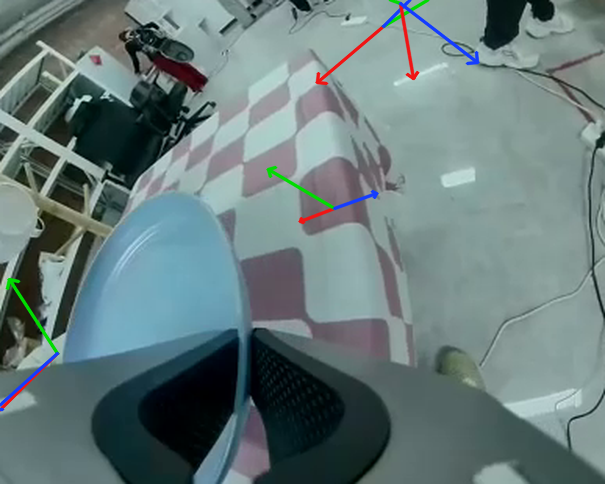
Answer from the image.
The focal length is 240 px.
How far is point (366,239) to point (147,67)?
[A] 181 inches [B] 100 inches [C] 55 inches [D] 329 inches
A
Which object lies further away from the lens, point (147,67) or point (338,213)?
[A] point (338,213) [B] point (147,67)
B
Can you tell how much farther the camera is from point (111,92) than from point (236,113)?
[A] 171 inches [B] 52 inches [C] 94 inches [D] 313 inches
B
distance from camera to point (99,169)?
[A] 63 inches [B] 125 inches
A
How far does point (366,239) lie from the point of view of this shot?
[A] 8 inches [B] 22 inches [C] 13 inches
A
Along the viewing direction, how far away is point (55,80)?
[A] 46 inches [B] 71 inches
A
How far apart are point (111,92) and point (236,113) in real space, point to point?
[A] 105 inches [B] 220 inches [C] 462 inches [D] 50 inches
A
